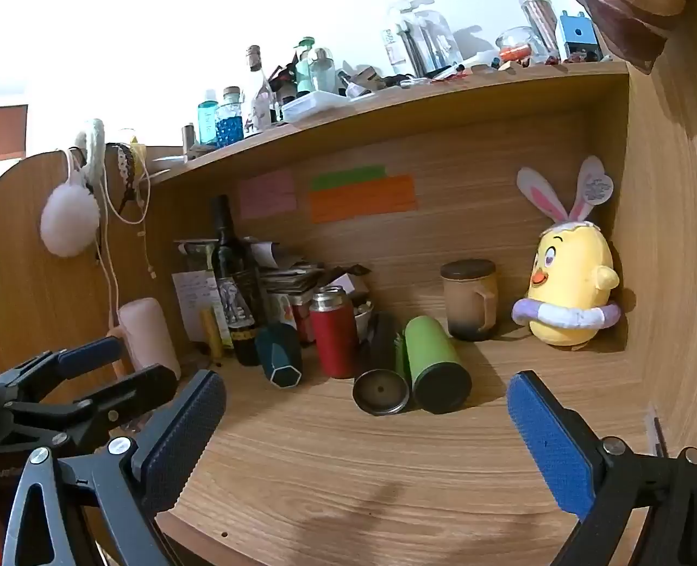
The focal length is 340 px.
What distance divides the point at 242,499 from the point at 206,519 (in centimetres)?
4.2

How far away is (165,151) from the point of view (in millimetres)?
596

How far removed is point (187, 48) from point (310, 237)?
67.0 centimetres

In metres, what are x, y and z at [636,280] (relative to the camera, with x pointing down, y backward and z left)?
(-0.002, -0.309, -0.362)

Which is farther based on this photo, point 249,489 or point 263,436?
point 263,436

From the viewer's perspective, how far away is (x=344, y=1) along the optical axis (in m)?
0.52

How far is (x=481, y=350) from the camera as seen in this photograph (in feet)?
1.56

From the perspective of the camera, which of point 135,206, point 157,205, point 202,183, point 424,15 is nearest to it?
point 424,15

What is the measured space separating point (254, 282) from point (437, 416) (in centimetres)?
36.6

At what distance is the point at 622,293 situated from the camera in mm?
361

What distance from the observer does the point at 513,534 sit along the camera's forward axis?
17.3cm

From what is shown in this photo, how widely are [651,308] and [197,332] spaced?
0.76 m

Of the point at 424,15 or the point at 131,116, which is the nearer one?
the point at 424,15

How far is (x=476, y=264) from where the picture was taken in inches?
20.18

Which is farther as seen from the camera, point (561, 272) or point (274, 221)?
point (274, 221)

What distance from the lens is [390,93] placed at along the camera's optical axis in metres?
0.33

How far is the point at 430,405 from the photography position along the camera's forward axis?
350 mm

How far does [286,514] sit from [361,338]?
303 millimetres

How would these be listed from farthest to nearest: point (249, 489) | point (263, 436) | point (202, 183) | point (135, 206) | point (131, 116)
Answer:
point (131, 116), point (202, 183), point (135, 206), point (263, 436), point (249, 489)

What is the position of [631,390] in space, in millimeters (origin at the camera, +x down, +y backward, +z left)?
(127, -272, -328)

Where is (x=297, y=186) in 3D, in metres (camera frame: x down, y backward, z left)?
(-0.195, -0.654, 0.104)

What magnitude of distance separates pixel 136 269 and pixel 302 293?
1.072 feet

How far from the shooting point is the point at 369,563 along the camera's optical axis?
181mm
